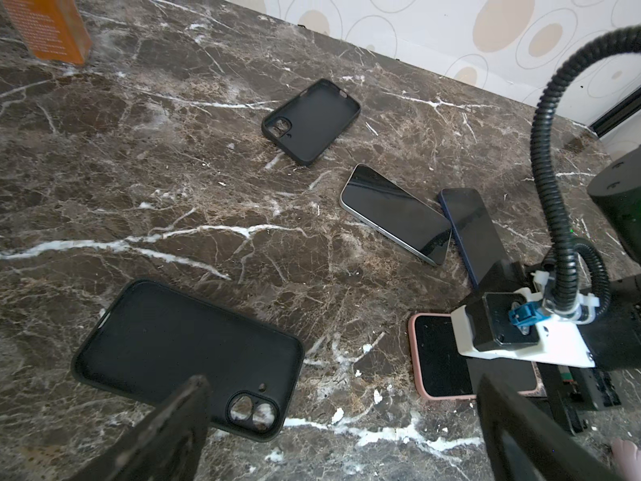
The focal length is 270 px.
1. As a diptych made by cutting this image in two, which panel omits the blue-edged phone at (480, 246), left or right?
Left.
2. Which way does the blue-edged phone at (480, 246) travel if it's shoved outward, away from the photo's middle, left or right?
Right.
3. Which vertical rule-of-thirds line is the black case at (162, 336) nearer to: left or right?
Left.
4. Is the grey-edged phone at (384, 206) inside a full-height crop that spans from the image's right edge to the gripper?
Yes.
